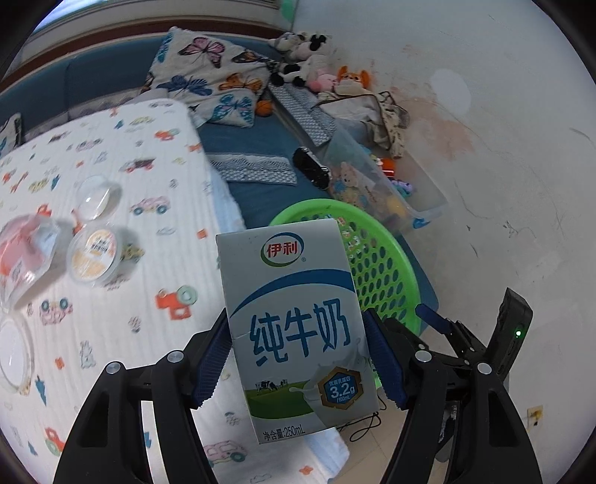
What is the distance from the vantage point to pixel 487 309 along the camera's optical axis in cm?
64.0

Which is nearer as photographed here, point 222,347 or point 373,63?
point 222,347

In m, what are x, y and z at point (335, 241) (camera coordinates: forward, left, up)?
(0.114, -0.019, 0.006)

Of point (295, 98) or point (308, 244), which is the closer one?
point (308, 244)

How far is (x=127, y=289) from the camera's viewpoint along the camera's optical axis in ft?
0.600

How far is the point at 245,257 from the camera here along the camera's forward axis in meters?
0.105

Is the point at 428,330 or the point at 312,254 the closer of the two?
the point at 312,254

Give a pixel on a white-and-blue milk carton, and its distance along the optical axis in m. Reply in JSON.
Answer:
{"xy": [298, 328], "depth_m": 0.098}

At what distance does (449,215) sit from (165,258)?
2.882 feet

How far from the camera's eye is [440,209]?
0.642 meters

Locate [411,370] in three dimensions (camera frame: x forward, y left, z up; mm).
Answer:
(69, -42, -43)

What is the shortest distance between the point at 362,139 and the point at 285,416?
0.907m

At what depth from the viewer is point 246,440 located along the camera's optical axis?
0.158 meters

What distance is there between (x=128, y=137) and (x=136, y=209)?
0.170 meters

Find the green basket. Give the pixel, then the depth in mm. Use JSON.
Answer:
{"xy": [387, 268], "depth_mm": 376}

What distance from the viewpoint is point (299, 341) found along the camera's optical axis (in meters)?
0.096

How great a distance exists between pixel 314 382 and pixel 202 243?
0.199 meters

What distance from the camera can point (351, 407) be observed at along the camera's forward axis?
90 millimetres

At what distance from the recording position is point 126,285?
0.184 m
